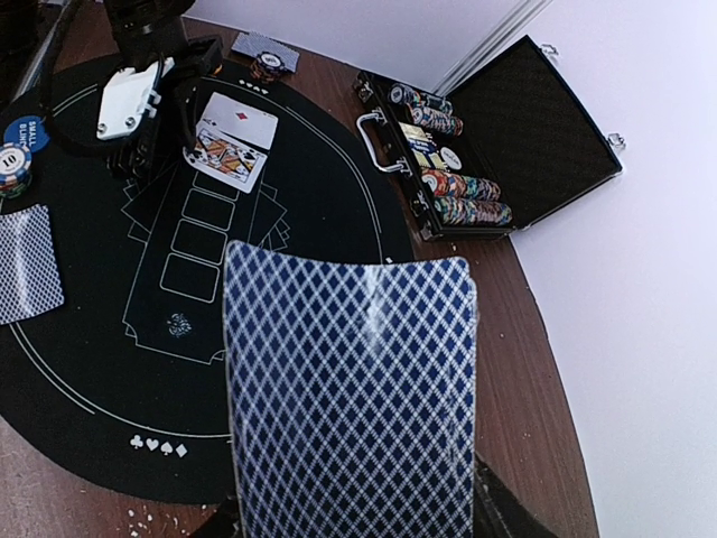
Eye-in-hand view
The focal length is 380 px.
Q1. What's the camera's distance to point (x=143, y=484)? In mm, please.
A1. 196 mm or so.

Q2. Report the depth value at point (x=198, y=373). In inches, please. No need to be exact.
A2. Close to 10 in.

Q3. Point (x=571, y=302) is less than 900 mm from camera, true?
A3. yes

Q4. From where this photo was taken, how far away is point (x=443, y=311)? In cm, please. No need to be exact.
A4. Approximately 8 cm.

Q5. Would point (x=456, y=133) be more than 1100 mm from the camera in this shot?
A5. no

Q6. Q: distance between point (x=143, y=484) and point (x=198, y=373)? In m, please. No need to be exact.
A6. About 0.09 m apart.

